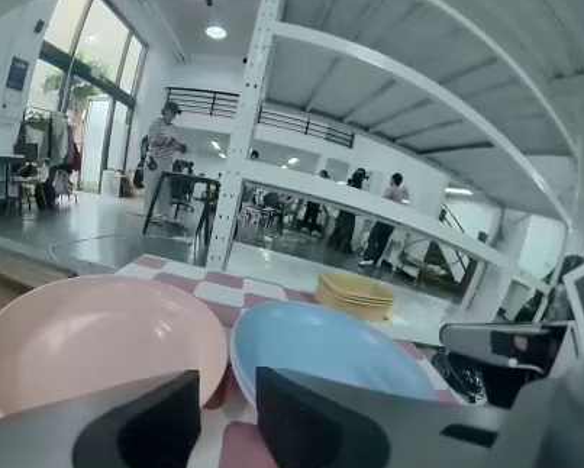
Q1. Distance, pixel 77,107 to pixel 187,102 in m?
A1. 3.24 m

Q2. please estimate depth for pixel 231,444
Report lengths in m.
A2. 0.12 m

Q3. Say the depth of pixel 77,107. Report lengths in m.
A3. 2.67 m

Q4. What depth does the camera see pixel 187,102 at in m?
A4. 5.47 m

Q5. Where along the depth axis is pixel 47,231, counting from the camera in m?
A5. 1.27 m

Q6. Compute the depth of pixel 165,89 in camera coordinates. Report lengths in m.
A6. 5.12 m

